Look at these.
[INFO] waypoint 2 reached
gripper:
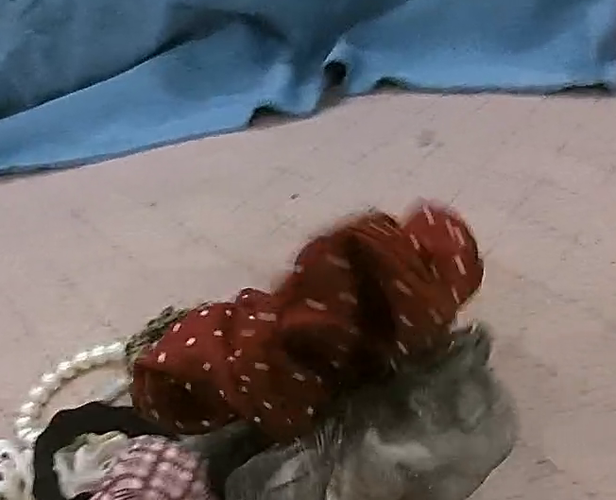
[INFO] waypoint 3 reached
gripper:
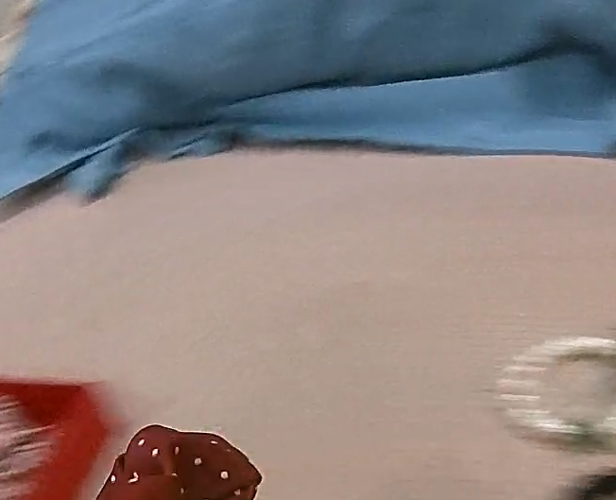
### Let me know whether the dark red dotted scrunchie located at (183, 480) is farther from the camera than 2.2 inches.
yep

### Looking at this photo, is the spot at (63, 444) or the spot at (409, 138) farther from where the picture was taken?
spot at (409, 138)

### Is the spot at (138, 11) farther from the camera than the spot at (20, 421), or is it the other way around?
spot at (138, 11)

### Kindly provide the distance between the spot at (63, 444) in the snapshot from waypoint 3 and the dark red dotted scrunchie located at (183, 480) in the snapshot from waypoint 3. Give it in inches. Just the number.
6.6

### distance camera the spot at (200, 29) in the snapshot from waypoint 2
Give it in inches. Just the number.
17.2

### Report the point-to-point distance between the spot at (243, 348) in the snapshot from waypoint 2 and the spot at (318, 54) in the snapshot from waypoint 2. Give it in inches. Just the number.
14.6

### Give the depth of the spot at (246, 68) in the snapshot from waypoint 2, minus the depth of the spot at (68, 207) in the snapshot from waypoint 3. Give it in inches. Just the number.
-4.1

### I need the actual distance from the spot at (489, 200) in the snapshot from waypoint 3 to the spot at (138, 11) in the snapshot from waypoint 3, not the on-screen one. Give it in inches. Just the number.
16.2

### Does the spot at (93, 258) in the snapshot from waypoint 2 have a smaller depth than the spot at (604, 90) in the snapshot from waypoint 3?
yep

